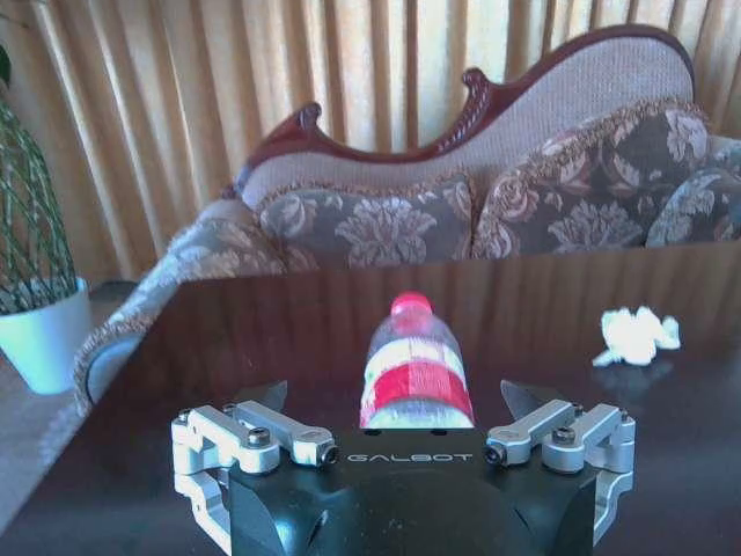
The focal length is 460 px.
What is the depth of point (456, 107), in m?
2.054
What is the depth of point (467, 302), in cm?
43.4
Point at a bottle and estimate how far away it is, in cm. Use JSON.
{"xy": [415, 388], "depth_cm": 23.9}
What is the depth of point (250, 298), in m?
0.470
